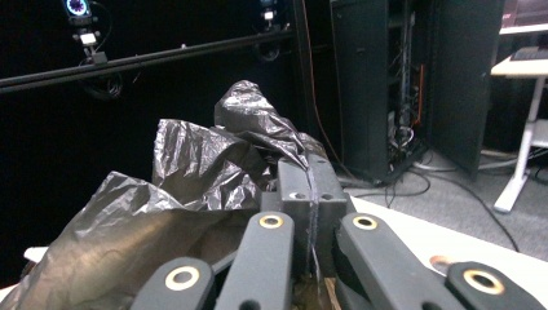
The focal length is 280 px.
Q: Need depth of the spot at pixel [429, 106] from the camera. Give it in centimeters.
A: 185.7cm
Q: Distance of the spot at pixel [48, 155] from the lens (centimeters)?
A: 97.5cm
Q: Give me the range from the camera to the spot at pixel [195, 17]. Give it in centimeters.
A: 119.9cm
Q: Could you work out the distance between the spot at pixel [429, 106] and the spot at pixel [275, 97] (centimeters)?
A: 106.9cm
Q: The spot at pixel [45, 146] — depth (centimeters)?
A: 96.4cm
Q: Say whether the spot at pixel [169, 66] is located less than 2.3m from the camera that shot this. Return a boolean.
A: true
